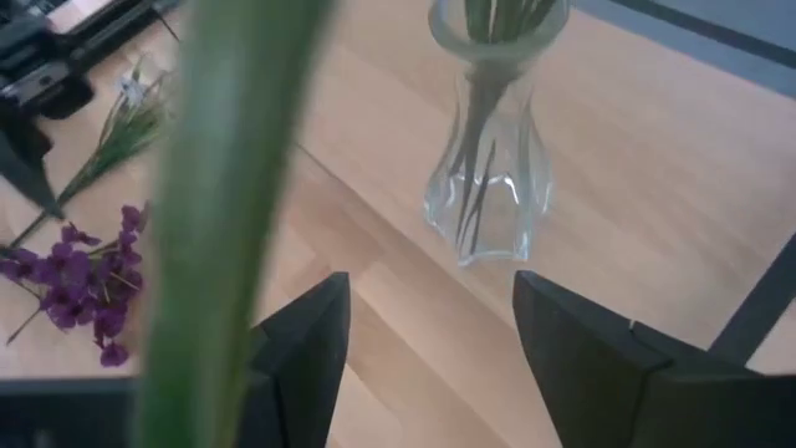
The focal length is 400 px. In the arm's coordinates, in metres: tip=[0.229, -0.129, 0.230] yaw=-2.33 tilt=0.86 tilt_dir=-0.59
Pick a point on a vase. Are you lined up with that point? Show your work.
Vase: at (490, 184)
Spot straight below the gripper: (469, 381)
Error right in the picture ≈ 0.025 m
Error up in the picture ≈ 0.088 m
Picture right, in the arm's axes = (cos(yaw), sin(yaw)) = (cos(-2.33), sin(-2.33)) = (-0.688, -0.725)
Picture up, in the arm's axes = (-sin(yaw), cos(yaw)) = (0.725, -0.688)
Move = error right · picture right + error up · picture up = 0.025 · (-0.688, -0.725) + 0.088 · (0.725, -0.688) = (0.047, -0.079) m
Target = tip + move = (0.229, -0.129) + (0.047, -0.079) = (0.276, -0.208) m
Distance to move = √(0.047² + (-0.079)²) = 0.092 m
Lined up (within 0.02 m)? 0.092 ≥ 0.02, so no
